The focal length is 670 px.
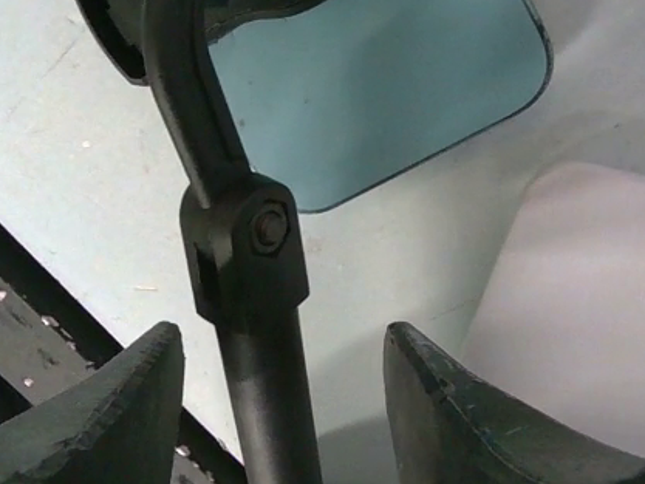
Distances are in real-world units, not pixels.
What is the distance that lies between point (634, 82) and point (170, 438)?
123mm

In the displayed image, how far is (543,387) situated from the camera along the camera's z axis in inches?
7.45

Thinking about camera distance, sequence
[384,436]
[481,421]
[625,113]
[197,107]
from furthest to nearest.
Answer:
[384,436] > [625,113] > [197,107] > [481,421]

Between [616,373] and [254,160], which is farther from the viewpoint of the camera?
[616,373]

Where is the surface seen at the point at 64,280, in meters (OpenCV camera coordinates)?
(-0.083, 0.012, 0.209)

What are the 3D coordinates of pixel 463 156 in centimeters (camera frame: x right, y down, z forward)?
(3.4, -2.0, 16.3)

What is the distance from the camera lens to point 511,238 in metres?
0.171

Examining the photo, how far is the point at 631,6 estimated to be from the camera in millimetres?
140

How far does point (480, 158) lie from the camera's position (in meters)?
0.163

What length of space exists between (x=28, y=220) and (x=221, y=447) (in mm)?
105

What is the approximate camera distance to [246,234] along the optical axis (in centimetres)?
11.9

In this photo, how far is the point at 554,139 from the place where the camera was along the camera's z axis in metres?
0.157

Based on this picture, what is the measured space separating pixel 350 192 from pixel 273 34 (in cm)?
4.0

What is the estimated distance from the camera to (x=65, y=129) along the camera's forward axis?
0.592 feet

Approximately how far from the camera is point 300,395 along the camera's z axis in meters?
0.136

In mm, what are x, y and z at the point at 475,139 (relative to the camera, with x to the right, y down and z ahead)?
(36, -24, 160)

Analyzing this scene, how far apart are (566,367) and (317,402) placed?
0.076m

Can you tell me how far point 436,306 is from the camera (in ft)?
0.613

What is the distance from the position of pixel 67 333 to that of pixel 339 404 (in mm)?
94

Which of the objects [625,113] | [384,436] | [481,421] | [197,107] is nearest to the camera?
[481,421]

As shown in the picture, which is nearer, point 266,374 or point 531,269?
point 266,374

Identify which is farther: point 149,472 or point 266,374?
point 266,374
